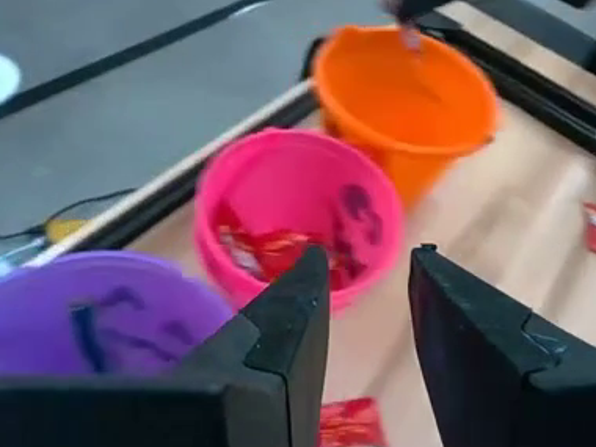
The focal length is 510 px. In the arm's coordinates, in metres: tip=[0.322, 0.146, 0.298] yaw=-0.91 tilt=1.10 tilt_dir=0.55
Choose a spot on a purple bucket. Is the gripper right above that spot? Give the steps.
Purple bucket: at (8, 331)
Spot straight below the gripper: below the image
Offset right in the image ≈ -0.147 m
Offset up in the image ≈ 0.069 m
Image right, in the arm's axes = (cos(yaw), sin(yaw)) = (cos(-0.91), sin(-0.91)) = (0.614, -0.790)
Image up, in the arm's axes = (-sin(yaw), cos(yaw)) = (0.790, 0.614)
Move = offset right × image right + offset up × image up = -0.147 × (0.614, -0.790) + 0.069 × (0.790, 0.614) = (-0.036, 0.158) m
Target = tip + move = (0.322, 0.146) + (-0.036, 0.158) = (0.286, 0.304) m
Distance to move = √((-0.036)² + 0.158²) = 0.162 m
Lined up (within 0.02 m)? 0.162 ≥ 0.02, so no
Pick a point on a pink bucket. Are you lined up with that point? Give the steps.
Pink bucket: at (297, 182)
Spot straight below the gripper: below the image
Offset right in the image ≈ 0.015 m
Offset up in the image ≈ 0.231 m
Image right, in the arm's axes = (cos(yaw), sin(yaw)) = (cos(-0.91), sin(-0.91)) = (0.614, -0.790)
Image up, in the arm's axes = (-sin(yaw), cos(yaw)) = (0.790, 0.614)
Move = offset right × image right + offset up × image up = 0.015 × (0.614, -0.790) + 0.231 × (0.790, 0.614) = (0.192, 0.130) m
Target = tip + move = (0.322, 0.146) + (0.192, 0.130) = (0.514, 0.276) m
Distance to move = √(0.192² + 0.130²) = 0.232 m
Lined up (within 0.02 m)? 0.232 ≥ 0.02, so no
